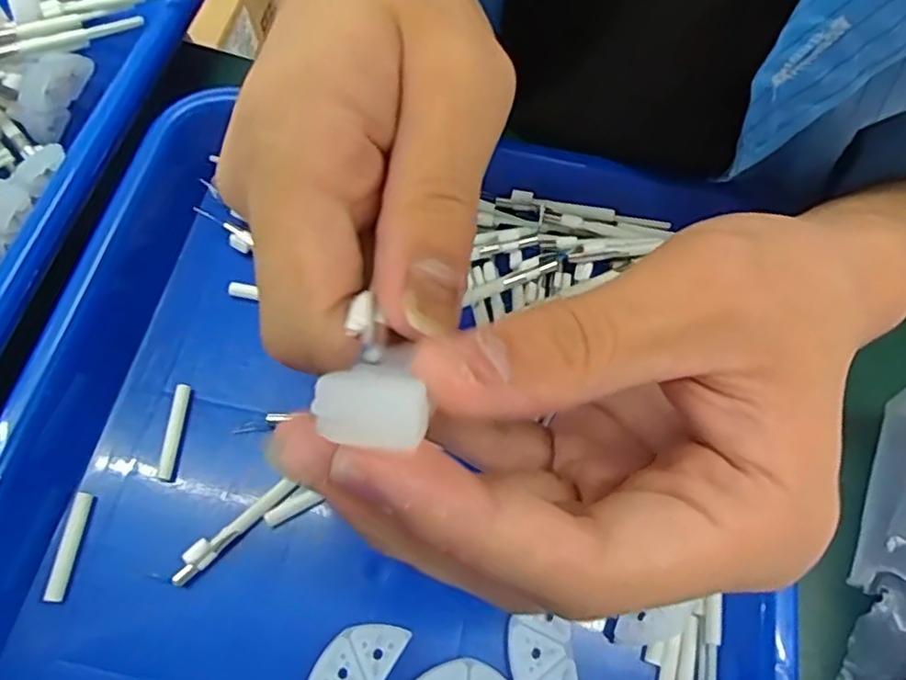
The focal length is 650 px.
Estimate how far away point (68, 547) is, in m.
0.206
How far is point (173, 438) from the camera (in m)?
0.223
